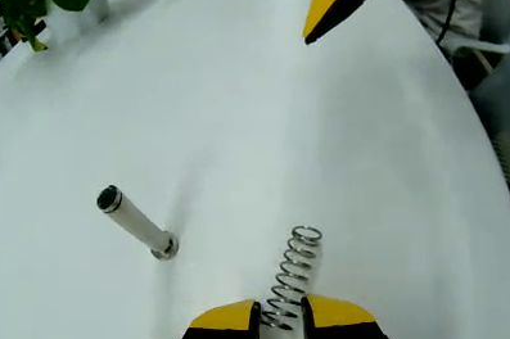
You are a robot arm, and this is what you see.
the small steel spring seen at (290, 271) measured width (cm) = 2
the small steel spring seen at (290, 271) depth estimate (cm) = 13
